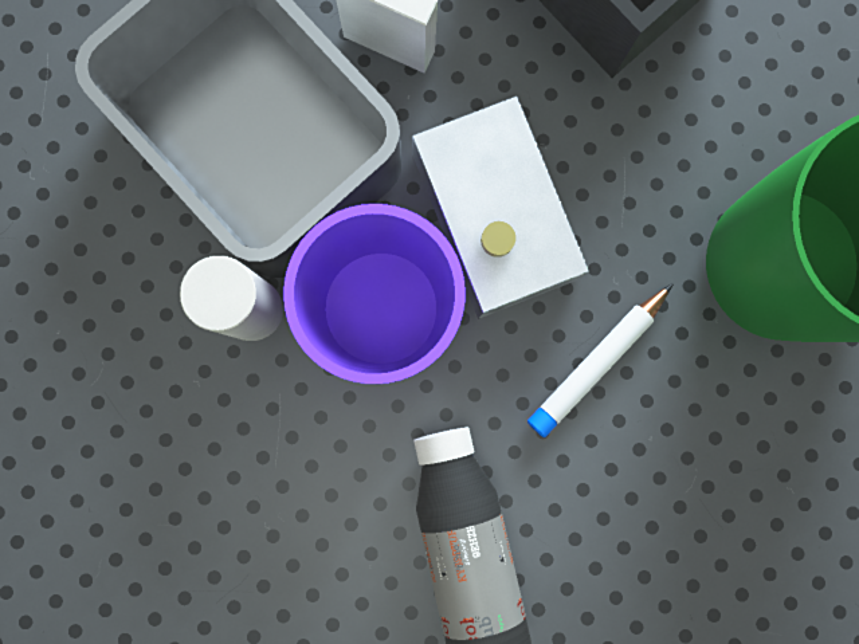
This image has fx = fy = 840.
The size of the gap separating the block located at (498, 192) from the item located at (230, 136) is 0.7 cm.
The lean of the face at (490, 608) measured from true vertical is 78 degrees.
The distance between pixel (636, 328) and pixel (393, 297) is 13.5 cm.
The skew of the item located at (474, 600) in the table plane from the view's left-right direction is 77 degrees.
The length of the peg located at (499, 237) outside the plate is 0.8 cm.
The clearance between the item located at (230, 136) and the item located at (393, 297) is 0.5 cm.
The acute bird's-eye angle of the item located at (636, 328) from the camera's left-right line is 46 degrees.
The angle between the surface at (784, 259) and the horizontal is 89 degrees.
